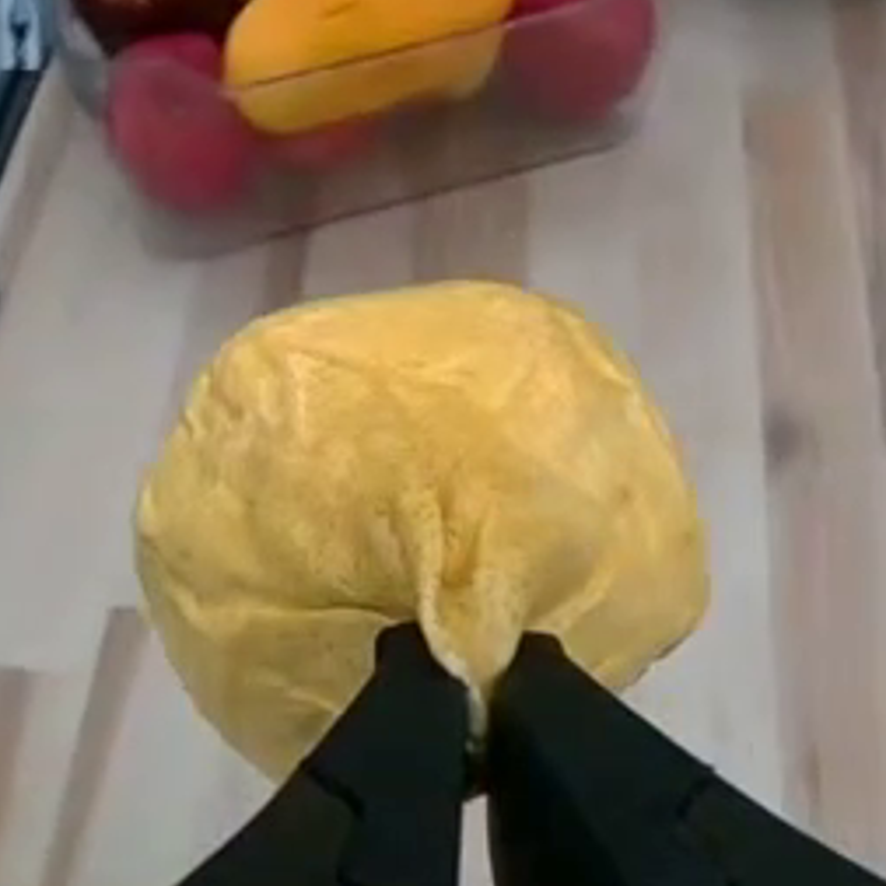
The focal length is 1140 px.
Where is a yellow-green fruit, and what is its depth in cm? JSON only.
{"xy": [418, 460], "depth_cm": 12.0}
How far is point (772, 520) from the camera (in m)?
0.395
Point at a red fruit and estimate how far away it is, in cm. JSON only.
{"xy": [576, 54], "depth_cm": 43.8}
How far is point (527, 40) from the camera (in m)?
0.425
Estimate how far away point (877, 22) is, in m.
0.528
